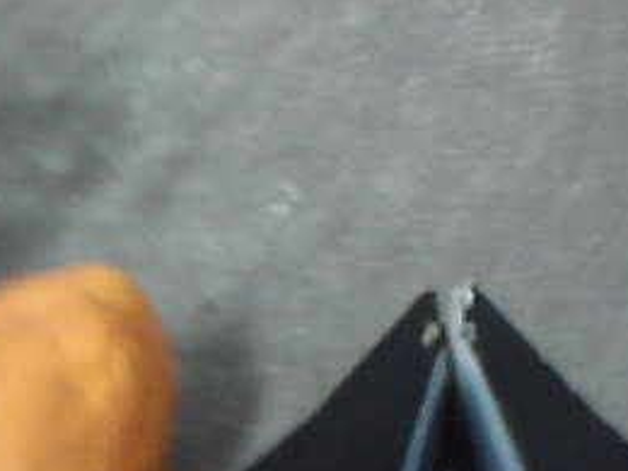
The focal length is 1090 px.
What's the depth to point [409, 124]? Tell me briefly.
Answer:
Estimated at 0.406 metres.
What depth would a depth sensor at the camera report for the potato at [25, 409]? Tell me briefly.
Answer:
Maybe 0.264 metres.
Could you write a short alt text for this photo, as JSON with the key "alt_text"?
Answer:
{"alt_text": "Dark gripper tips over a grey surface, with a rounded orange object partly in view at the lower left"}
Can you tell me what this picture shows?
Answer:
A blurry close-up shows a grey surface with a rounded orange object at the lower left and the dark, pointed tips of a gripper at the lower right.
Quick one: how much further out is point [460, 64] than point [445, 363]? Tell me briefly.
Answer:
Just about 0.320 metres.
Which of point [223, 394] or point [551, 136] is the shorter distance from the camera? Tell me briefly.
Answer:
That's point [223, 394].
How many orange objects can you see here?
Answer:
There is one orange object.
